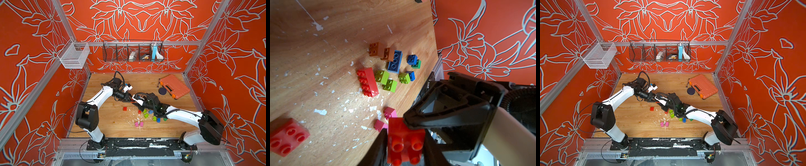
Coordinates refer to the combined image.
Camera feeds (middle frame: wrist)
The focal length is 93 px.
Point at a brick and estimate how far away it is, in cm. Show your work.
Position in the image: (404, 143)
Opposite edges: (388, 141), (423, 142)
Apparent size = √((423 − 388)² + (142 − 141)²) = 35 px
Actual size ≈ 3.0 cm
Distance = focal length × actual size / apparent size = 93 × 3.0 / 35 = 8.0 cm
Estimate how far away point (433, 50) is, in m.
0.582
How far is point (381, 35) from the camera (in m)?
0.265
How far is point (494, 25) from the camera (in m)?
0.490
